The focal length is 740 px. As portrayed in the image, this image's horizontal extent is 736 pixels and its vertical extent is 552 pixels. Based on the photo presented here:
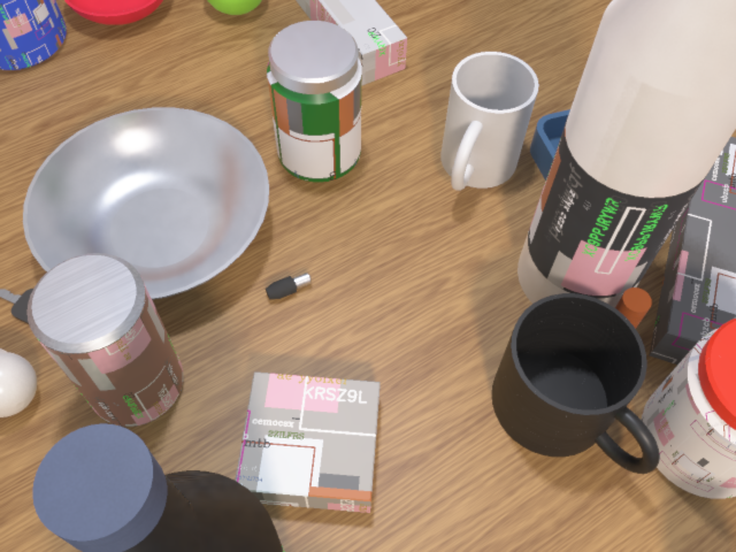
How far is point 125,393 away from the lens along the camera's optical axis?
463mm

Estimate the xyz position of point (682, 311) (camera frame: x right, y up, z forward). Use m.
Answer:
(0.220, -0.025, 0.521)

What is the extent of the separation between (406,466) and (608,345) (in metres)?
0.16

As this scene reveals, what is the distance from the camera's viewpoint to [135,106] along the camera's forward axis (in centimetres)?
66.7

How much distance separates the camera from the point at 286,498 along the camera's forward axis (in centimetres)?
46.8

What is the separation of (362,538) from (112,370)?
0.19 metres

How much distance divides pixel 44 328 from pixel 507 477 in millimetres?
304

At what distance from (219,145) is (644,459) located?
1.295 ft

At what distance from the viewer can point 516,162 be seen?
624mm

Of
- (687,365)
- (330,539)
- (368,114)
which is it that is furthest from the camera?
(368,114)

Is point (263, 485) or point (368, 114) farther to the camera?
point (368, 114)

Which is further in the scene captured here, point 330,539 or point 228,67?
point 228,67

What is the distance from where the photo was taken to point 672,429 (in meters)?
0.46

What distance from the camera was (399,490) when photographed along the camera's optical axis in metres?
0.49

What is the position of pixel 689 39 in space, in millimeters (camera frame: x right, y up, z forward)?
(150, 111, 348)

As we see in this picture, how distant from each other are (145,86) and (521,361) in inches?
16.45

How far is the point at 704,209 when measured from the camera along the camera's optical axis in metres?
0.57

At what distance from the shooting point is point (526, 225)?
23.80 inches

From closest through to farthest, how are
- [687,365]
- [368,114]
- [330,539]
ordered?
[687,365] → [330,539] → [368,114]

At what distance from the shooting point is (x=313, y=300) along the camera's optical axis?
22.23 inches

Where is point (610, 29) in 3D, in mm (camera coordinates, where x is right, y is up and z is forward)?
(123, 125, 378)

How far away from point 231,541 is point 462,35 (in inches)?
22.99
